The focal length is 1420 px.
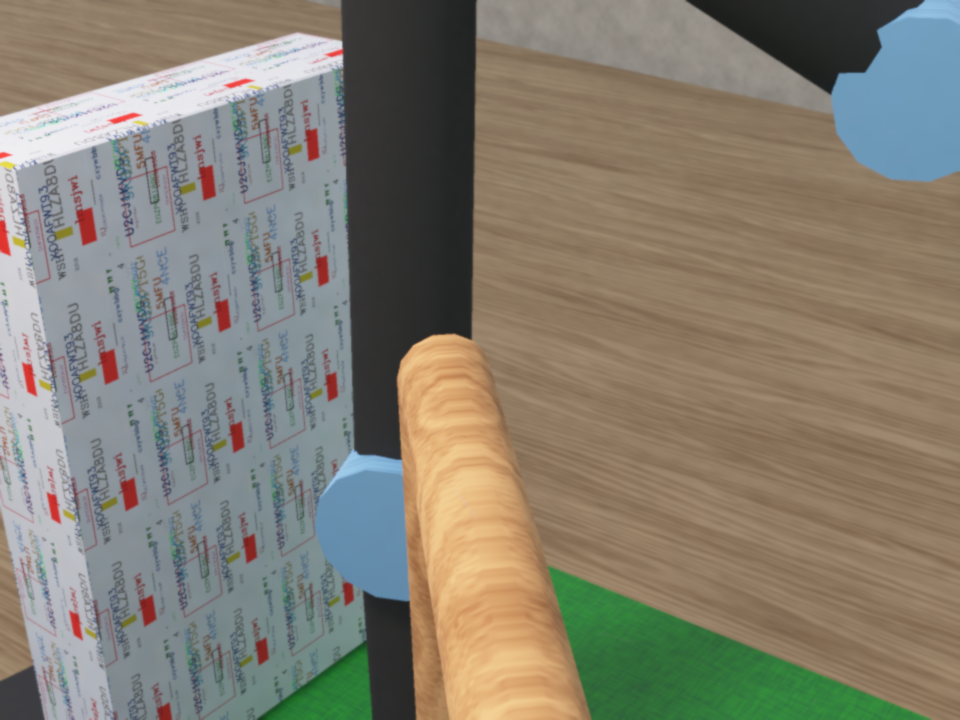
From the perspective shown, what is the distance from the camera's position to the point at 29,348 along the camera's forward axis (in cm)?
53.6

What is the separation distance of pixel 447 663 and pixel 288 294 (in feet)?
1.180

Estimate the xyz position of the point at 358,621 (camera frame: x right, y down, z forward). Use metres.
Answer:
(-0.062, 0.134, 0.726)

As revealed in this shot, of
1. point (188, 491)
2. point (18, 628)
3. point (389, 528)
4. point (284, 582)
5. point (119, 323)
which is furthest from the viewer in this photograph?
point (18, 628)

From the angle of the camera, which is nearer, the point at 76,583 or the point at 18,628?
the point at 76,583

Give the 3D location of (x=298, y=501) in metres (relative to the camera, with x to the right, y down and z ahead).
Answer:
(-0.085, 0.066, 0.663)

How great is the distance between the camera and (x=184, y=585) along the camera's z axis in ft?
2.031

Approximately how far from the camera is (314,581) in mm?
689

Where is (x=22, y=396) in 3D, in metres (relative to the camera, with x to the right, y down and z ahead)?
(-0.179, 0.014, 0.554)

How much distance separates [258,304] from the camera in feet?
1.993

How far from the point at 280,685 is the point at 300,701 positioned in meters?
0.015

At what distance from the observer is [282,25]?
4597 mm

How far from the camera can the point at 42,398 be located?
544 millimetres

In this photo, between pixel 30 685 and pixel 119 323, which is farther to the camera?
pixel 30 685

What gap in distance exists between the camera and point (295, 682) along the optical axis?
69.9cm

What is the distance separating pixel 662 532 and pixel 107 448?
144.8 centimetres

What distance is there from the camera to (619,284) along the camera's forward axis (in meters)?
2.689

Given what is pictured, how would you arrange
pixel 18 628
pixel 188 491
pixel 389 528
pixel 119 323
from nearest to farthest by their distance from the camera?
pixel 389 528, pixel 119 323, pixel 188 491, pixel 18 628

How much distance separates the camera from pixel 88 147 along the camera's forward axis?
51.7cm

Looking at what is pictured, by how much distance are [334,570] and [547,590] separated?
417 millimetres

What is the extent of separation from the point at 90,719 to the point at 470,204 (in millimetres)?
305

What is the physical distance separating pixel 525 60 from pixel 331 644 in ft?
11.756

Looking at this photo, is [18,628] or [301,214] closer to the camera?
[301,214]
